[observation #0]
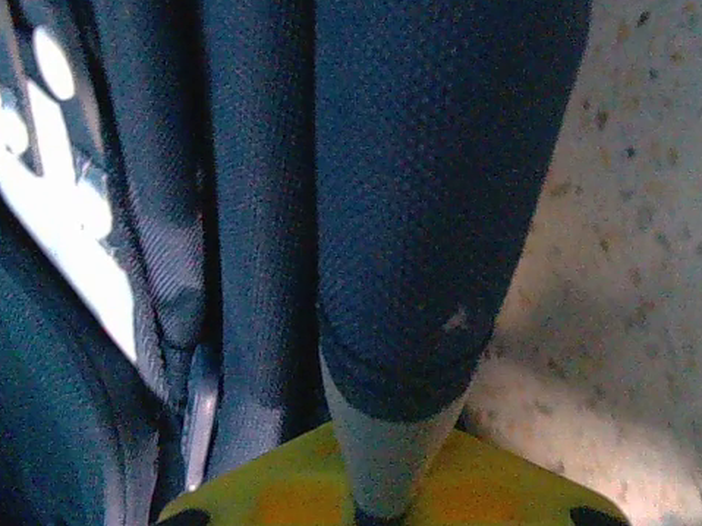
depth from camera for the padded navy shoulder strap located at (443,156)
0.048 m.
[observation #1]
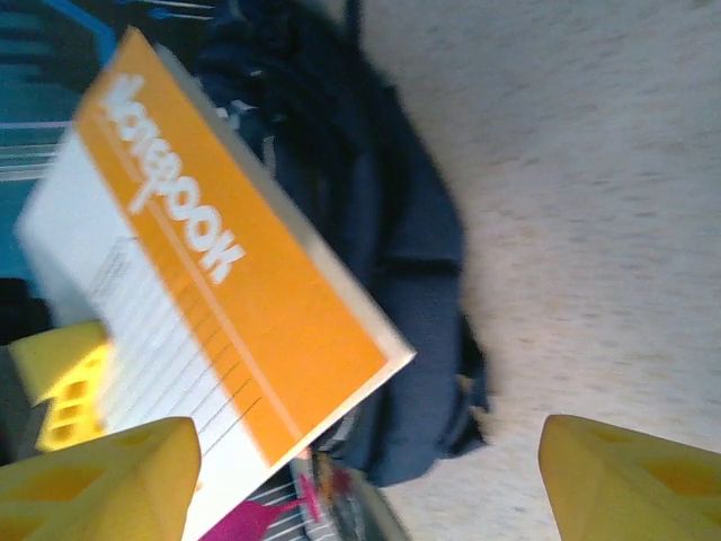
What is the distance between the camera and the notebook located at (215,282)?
0.170 m.
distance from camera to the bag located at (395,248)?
0.231 m.
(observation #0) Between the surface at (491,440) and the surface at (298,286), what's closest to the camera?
The surface at (298,286).
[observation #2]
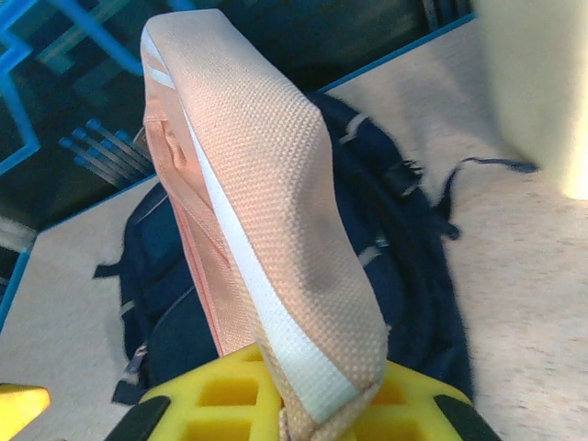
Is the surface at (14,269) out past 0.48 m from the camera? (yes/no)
Yes.
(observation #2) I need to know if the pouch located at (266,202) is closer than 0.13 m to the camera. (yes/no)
Yes.
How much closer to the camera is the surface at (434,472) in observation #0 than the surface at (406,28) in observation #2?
0.406 m.
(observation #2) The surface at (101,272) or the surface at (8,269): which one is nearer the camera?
The surface at (101,272).
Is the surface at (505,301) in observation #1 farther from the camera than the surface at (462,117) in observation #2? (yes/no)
No.
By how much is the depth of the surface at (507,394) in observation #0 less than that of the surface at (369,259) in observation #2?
0.167 m.
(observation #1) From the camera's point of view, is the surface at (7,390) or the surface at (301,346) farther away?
The surface at (7,390).
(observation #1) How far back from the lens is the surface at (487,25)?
0.197 m.
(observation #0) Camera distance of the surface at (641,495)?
0.092 m.
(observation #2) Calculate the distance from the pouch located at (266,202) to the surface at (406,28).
0.516 m.
